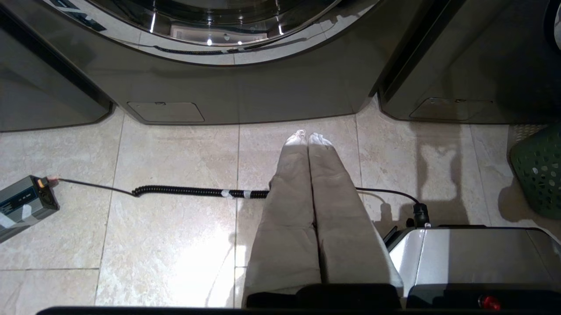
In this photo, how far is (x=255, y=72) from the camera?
0.574 metres

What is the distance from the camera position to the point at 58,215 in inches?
29.49

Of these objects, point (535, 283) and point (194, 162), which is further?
point (194, 162)

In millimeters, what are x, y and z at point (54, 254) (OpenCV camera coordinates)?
(-570, 236, 719)

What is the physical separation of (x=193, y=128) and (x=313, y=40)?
0.466m

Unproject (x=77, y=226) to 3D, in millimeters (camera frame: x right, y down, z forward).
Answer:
(-526, 170, 740)

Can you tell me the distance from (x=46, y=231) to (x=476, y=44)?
1053mm

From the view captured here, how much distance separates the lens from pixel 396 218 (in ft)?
2.486

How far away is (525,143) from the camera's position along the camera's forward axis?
74.1cm

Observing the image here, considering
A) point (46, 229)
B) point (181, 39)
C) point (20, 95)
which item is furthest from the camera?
point (46, 229)

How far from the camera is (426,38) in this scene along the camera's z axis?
555 mm

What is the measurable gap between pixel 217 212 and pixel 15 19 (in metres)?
0.532

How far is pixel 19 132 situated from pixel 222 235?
654 mm

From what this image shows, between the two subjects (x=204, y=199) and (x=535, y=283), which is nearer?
(x=535, y=283)

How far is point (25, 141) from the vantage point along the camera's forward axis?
803 millimetres

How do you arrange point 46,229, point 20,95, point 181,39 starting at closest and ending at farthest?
point 181,39 < point 20,95 < point 46,229

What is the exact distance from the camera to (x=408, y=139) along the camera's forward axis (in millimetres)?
822

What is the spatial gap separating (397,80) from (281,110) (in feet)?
0.961

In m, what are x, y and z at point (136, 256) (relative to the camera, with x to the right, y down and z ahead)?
(-0.363, 0.239, 0.717)

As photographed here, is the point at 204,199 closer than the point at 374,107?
Yes

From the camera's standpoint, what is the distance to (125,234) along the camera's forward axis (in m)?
0.733

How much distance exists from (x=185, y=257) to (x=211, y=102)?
1.272ft

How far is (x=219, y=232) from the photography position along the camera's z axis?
0.737m
